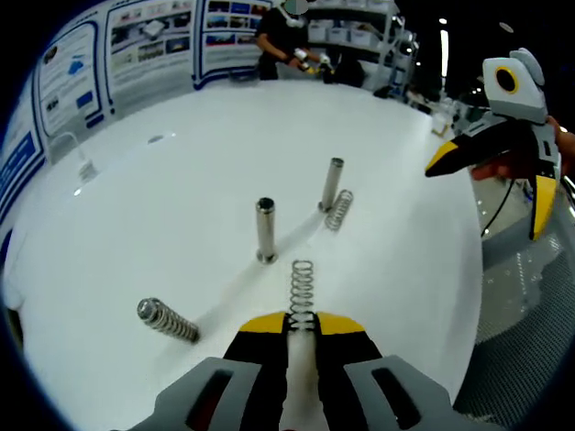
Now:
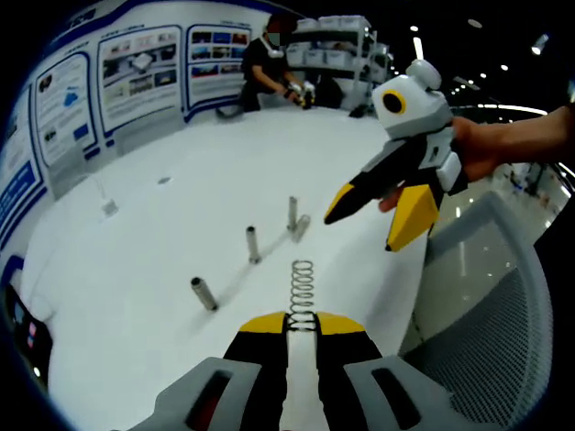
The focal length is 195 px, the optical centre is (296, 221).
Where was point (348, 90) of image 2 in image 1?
[371, 71]
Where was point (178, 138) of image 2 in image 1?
[182, 100]
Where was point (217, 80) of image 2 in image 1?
[233, 49]
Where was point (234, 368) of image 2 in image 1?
on the gripper
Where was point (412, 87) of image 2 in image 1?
moved
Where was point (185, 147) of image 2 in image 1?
[190, 107]
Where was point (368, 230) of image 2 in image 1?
[423, 222]
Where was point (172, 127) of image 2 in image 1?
[180, 92]
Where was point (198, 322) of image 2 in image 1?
[169, 357]
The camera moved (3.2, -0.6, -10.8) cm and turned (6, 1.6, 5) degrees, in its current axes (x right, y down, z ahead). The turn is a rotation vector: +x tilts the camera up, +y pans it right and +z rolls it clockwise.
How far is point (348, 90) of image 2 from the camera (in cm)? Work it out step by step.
Match in image 1: (371, 71)
Lens distortion: too large to triangulate
Depth ≈ 193.6 cm
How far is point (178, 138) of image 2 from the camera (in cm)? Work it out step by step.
Match in image 1: (182, 100)
Lens distortion: too large to triangulate
Depth ≈ 75.6 cm
